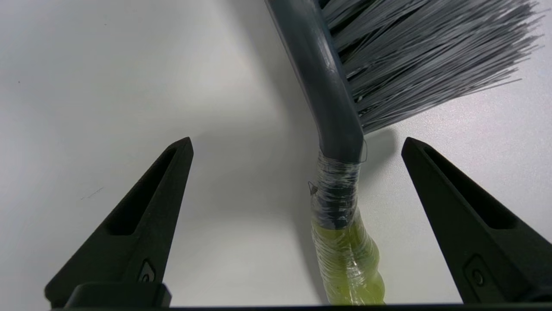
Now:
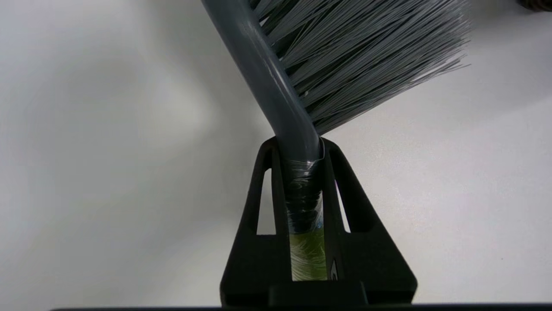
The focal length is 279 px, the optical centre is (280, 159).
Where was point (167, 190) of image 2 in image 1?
out of view
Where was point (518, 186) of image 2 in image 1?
out of view
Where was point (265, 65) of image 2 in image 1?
moved
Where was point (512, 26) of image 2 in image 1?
out of view
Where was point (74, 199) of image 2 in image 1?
out of view
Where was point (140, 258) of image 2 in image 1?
out of view
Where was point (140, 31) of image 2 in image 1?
out of view
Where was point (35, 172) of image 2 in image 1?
out of view
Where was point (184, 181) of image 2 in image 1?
out of view
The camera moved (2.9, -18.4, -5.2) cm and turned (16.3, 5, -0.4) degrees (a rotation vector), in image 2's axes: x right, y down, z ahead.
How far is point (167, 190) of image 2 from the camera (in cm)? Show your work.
Same point in image 1: out of view, so can't triangulate
Depth ≈ 18.2 cm
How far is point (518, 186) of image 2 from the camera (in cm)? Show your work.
Same point in image 1: out of view, so can't triangulate
Depth ≈ 18.8 cm
